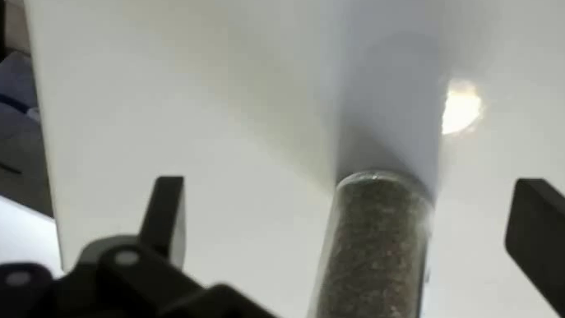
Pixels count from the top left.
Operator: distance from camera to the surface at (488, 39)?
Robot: 19.5 centimeters
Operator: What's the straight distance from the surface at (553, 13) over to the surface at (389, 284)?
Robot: 10.8 centimeters
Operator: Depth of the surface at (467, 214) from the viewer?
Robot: 26.9 centimeters
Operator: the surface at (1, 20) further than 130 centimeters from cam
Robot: Yes
